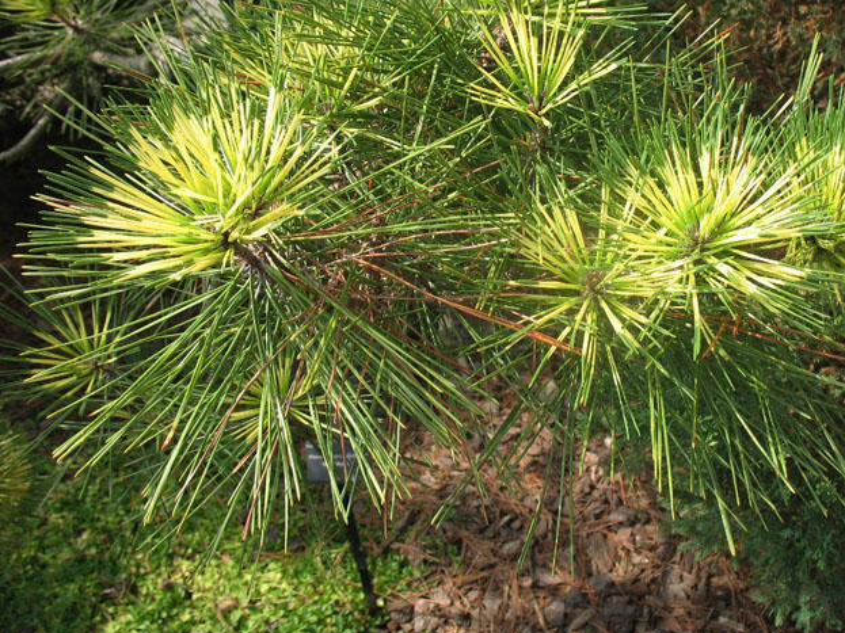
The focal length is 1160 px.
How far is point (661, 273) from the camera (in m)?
0.984
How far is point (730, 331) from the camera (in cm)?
108.1
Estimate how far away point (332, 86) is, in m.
1.064
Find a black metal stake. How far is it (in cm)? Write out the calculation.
Position in the image: (360, 556)
Endpoints: (343, 489), (375, 613)
Size in the image = √((375 − 343)² + (613 − 489)²) = 128 px
Physical size ≈ 19.0 cm
Distance = focal length × physical size ÷ size in the image = 1160 × 19.0 ÷ 128 = 172.2 cm
